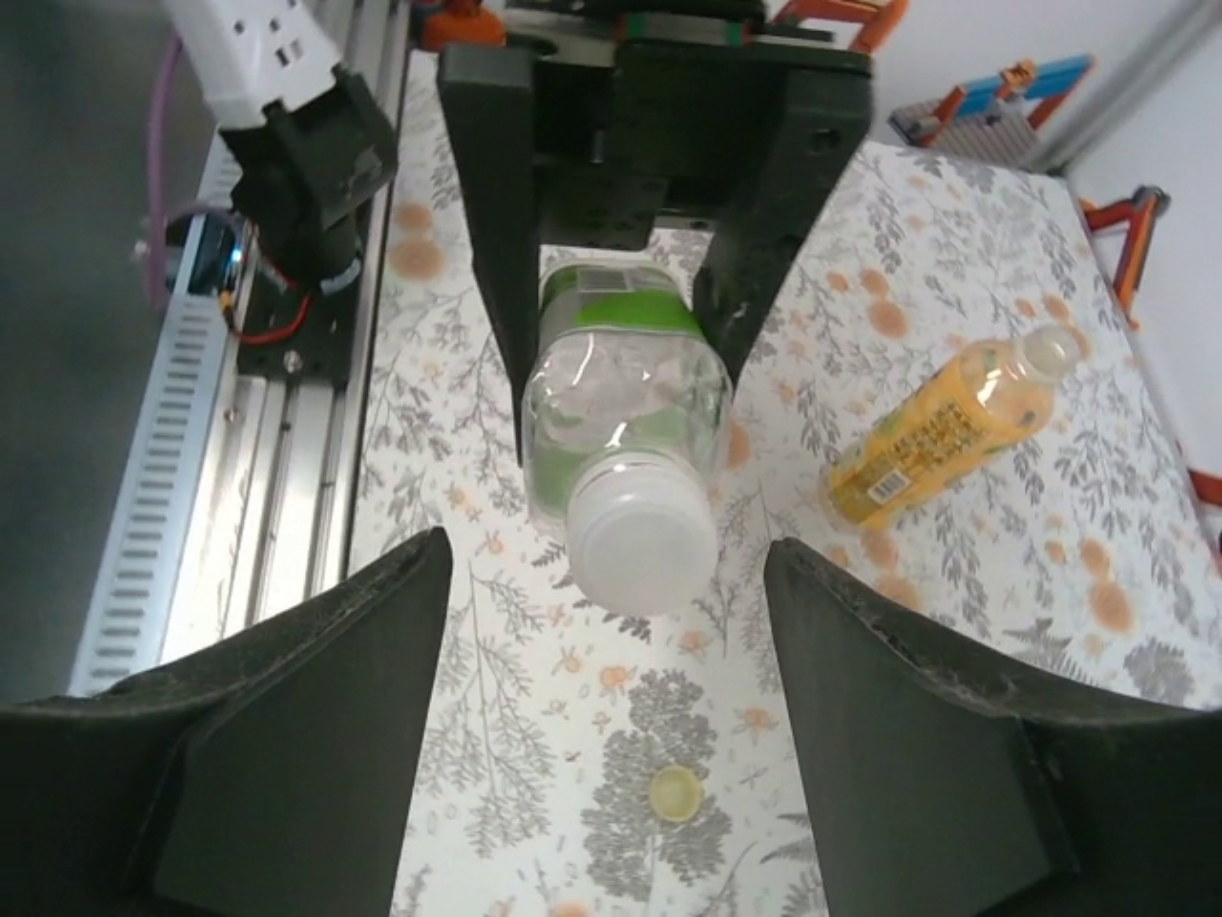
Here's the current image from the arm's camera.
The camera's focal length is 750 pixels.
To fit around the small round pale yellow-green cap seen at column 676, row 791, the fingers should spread 1.3 inches.
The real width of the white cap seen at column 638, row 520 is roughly 1.2 inches.
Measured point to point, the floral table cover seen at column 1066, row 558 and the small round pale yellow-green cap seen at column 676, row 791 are 14.9 inches apart.
